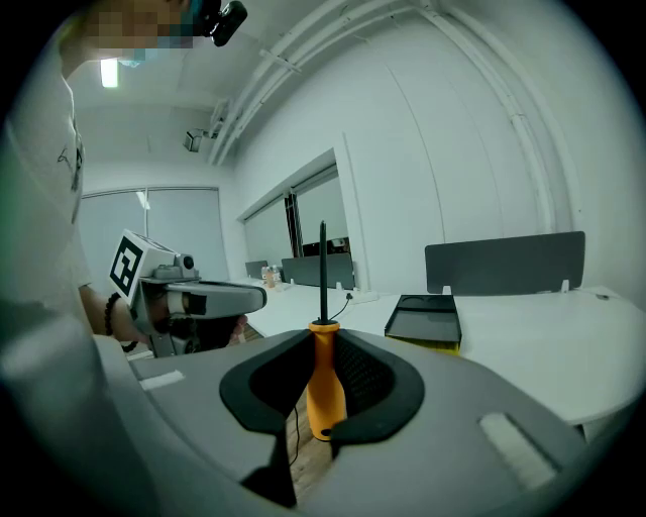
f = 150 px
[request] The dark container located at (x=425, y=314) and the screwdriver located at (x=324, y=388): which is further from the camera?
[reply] dark container
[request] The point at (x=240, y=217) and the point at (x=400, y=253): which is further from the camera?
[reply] point at (x=240, y=217)
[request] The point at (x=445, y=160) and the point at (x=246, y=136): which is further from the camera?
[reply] point at (x=246, y=136)
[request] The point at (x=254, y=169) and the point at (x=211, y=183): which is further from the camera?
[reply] point at (x=211, y=183)
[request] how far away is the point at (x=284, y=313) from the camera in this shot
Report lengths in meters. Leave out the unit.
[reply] 0.769
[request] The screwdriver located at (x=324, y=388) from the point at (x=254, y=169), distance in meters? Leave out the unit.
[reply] 2.388
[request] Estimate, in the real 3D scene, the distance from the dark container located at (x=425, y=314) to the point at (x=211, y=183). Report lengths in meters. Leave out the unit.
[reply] 3.226
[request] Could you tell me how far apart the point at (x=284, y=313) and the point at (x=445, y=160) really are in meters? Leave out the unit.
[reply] 1.163
